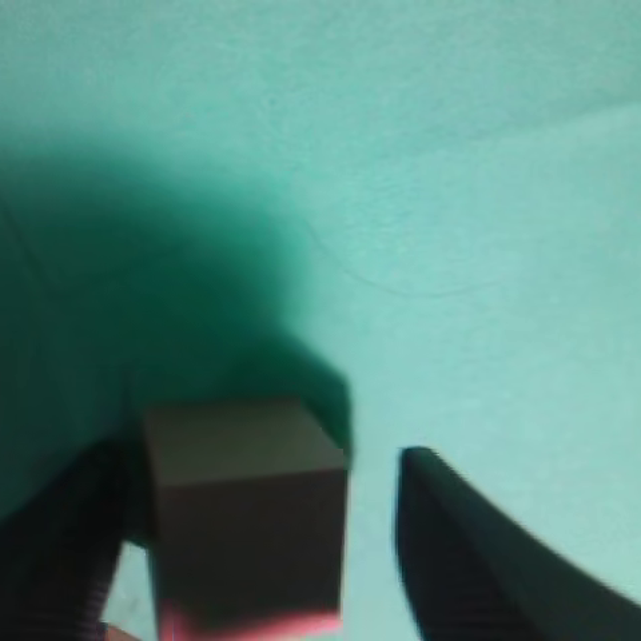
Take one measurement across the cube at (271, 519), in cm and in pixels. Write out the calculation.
Real span ≈ 3.0 cm
Edges: (155, 524), (344, 516)
Apparent span = sqrt((344 - 155)^2 + (524 - 516)^2) = 189 px
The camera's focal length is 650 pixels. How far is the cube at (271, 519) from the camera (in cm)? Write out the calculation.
Depth = focal length * real span / apparent span = 650 * 3.0 / 189 = 10.3 cm
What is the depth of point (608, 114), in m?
0.13
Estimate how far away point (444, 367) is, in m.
0.14
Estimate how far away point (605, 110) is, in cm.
13.3
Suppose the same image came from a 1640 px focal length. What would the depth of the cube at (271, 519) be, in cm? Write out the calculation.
Depth = focal length * real span / apparent span = 1640 * 3.0 / 189 = 26.0 cm
